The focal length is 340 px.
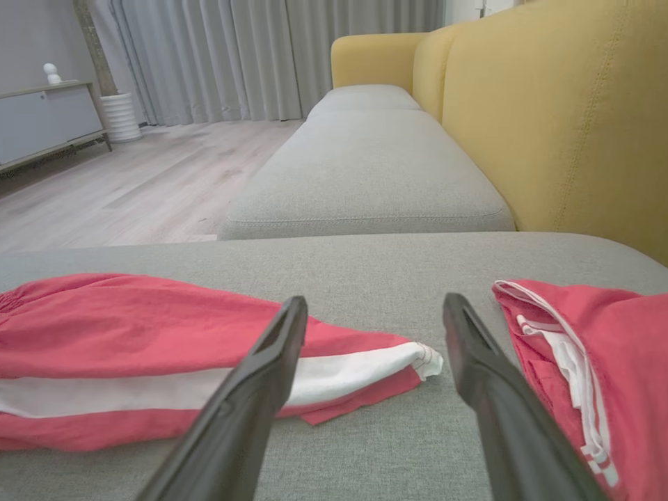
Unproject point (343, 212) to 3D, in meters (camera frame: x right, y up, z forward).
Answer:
(0.017, 0.066, 0.616)

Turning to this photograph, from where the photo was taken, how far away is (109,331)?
0.240 meters

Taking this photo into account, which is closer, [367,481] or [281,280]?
[367,481]

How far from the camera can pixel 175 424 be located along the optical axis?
20.9 cm

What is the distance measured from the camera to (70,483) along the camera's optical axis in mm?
199

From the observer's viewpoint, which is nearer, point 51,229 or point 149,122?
point 51,229

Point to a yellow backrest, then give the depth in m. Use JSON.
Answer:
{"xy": [586, 118], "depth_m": 0.467}

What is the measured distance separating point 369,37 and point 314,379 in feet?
9.289

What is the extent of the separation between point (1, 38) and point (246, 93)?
1.782m

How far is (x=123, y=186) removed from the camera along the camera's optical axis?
205.0cm

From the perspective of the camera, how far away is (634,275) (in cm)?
34.1

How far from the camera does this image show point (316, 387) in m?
0.216

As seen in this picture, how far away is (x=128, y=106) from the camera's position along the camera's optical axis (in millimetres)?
3085

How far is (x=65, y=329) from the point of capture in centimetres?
23.5

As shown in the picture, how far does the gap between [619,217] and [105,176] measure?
2.581 metres

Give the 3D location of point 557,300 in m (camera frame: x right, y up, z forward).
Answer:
(0.186, -0.041, 0.264)

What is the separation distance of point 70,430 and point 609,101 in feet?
2.161

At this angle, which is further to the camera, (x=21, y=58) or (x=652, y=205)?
(x=21, y=58)
